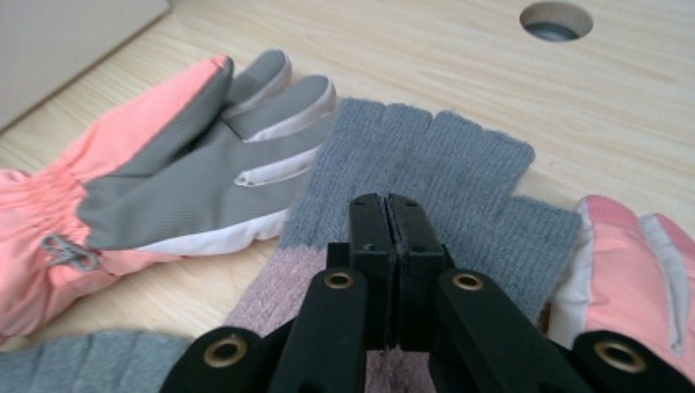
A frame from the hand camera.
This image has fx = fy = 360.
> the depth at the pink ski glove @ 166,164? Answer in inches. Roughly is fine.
The pink ski glove @ 166,164 sits about 7 in away.
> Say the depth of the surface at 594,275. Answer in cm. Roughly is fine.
I'd say 13 cm.
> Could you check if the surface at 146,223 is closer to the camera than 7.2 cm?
No.
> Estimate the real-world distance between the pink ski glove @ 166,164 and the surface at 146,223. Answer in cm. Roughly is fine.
Close to 3 cm.
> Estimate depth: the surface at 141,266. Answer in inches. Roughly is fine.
Looks like 7 in.
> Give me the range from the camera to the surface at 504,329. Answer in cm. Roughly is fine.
Around 6 cm.
